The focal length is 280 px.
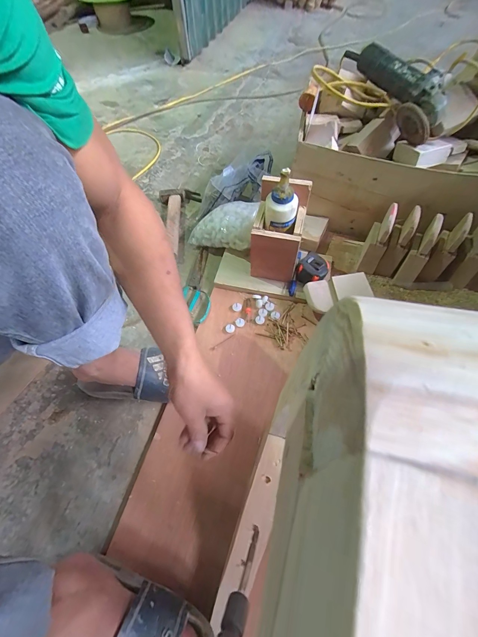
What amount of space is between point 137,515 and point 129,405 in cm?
18.6

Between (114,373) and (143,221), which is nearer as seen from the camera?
(143,221)

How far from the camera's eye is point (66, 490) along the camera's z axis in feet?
1.573

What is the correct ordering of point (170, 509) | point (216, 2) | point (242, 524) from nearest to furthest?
point (242, 524)
point (170, 509)
point (216, 2)

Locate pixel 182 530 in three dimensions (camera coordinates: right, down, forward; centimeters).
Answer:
(-8.9, 33.1, 43.5)

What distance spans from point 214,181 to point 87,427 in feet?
2.007

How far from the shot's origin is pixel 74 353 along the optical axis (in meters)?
0.316

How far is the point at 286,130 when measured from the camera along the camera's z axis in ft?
3.438

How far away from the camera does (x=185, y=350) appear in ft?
1.119

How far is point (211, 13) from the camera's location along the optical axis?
57.22 inches

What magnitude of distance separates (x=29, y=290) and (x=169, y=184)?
0.807 metres

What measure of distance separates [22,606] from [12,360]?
1.542 feet

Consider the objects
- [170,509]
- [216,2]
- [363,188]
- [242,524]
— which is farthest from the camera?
[216,2]

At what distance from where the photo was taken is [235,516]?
43.8cm

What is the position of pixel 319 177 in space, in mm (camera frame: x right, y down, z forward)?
(183, -321, 635)

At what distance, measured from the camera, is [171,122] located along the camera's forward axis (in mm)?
1101

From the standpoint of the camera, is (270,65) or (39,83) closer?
(39,83)

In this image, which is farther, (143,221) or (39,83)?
(143,221)

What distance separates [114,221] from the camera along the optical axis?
32.5 cm

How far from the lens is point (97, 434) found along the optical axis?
1.725ft

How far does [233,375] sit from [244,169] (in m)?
0.503

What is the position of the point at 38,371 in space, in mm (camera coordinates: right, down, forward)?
(-421, 111, 583)

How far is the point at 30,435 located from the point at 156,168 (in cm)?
84.4
